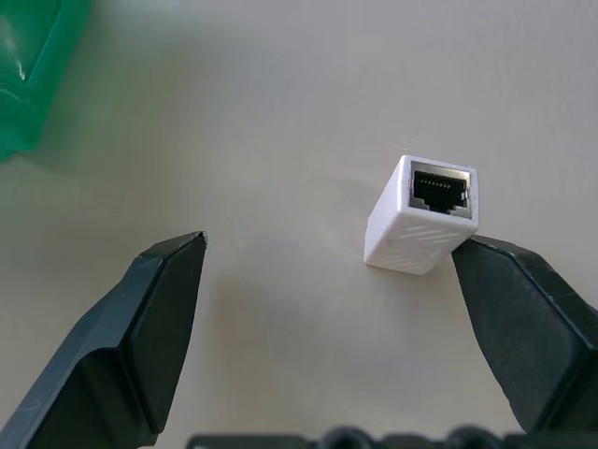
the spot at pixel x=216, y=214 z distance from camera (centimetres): 11.4
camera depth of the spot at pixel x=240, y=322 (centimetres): 10.2
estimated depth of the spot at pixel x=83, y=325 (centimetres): 6.2
